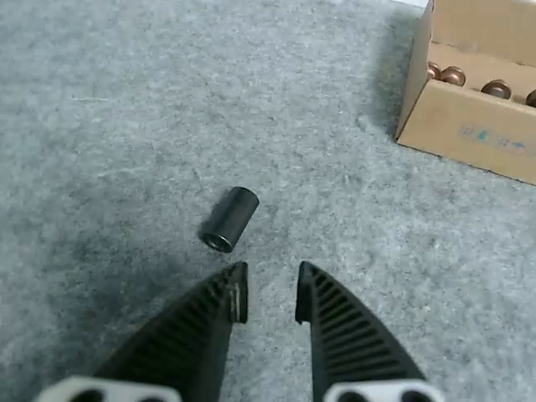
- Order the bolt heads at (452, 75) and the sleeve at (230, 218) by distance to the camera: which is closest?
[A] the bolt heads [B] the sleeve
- B
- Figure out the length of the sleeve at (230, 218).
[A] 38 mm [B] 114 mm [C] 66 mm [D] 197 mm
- A
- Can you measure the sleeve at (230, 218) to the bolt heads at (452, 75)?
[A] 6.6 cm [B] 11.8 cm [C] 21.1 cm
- C
